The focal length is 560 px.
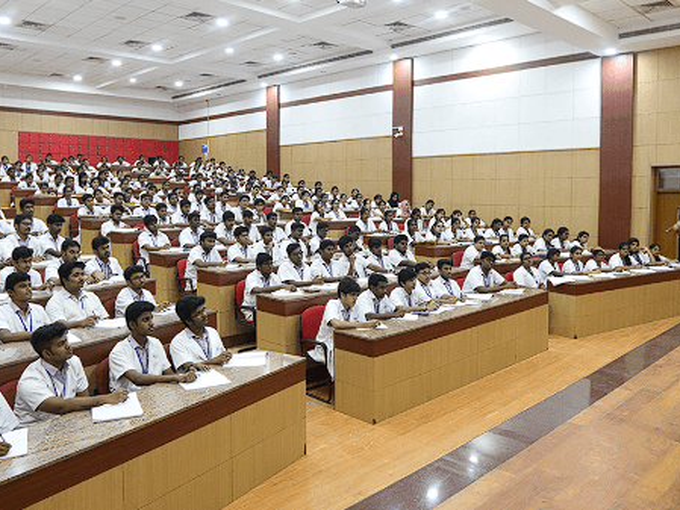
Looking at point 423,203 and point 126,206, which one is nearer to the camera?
point 126,206

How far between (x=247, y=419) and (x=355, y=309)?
228 cm

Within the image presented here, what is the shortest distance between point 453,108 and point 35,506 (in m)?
14.3

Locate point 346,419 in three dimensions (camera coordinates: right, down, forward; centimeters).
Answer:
(5, 152, 521)

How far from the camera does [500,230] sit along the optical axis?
13324 mm

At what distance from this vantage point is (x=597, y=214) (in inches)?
513

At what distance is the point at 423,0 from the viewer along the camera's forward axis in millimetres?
11711

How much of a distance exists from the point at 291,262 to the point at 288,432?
376 cm

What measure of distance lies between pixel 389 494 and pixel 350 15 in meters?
10.9

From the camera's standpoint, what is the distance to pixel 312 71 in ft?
57.5

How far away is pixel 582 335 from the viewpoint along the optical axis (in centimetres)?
848

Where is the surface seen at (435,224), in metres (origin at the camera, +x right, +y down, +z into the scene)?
(1.97, -0.63, 11.76)

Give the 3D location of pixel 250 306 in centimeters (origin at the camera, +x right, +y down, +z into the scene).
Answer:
(-112, 64, 700)

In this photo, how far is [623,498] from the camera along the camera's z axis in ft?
12.2

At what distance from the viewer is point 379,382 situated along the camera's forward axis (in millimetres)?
5090

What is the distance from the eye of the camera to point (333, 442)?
4690 millimetres

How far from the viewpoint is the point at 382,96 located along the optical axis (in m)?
16.7

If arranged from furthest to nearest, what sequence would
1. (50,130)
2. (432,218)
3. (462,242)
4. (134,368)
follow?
(50,130) → (432,218) → (462,242) → (134,368)

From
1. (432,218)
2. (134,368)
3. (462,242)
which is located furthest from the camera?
(432,218)

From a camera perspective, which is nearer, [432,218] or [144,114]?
[432,218]

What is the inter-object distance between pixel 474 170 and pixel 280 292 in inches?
386

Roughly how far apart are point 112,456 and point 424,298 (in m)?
4.39

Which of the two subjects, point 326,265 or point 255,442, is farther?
point 326,265
